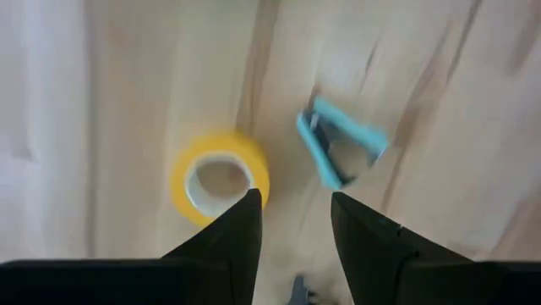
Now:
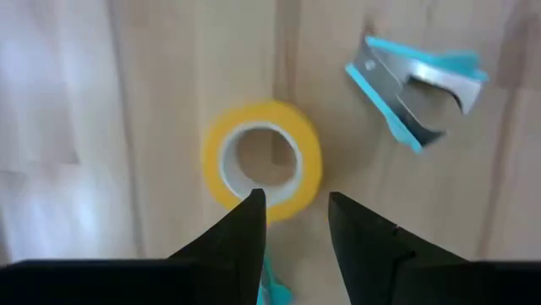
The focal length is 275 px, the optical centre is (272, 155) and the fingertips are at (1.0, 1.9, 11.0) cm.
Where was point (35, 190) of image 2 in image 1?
out of view
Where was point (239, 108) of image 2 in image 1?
[205, 136]
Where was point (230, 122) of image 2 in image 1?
[198, 149]
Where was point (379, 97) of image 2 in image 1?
[316, 147]
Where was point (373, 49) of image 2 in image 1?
[318, 110]
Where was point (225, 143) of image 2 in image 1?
[192, 165]
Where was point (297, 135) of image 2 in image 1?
[251, 164]
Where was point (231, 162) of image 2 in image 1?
[194, 180]
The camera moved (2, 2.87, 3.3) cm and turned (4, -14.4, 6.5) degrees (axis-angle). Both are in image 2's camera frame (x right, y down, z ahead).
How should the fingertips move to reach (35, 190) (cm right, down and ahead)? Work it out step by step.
Same point in image 1: out of view, so can't triangulate
Depth: about 19.2 cm
Right of the camera: about -16.8 cm
Down from the camera: about 2.5 cm
Offset = (right, down, depth) - fingertips = (-16.8, 2.5, 19.2) - (1.0, 1.9, 11.0) = (-17.8, 0.6, 8.2) cm
Between the fingers? no
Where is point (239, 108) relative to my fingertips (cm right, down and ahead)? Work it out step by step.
Same point in image 1: (205, 136)
Lens distortion: small
Without the rotation = (205, 136) rotated by (-4, 14.4, -6.5) degrees = (275, 159)
Shift in y = 159 - 108 = 51 px
Pixels from centre = 159 - 155 = 4 px
Depth = (focal length * move down - pixels from centre * move ahead) / shift = (275 * 2.87 - 4 * 3.3) / 51 = (789.25 - 13.2) / 51 = 776.05 / 51 = 15.2 cm
Right of the camera = (x - centre x) * depth / focal length = (239 - 272) * 15.2 / 275 = -1.8 cm
Down from the camera = (y - centre y) * depth / focal length = (108 - 155) * 15.2 / 275 = -2.6 cm
Offset = (right, down, depth) - fingertips = (-1.8, -2.6, 15.2) - (1.0, 1.9, 11.0) = (-2.8, -4.5, 4.2) cm
Between the fingers? no
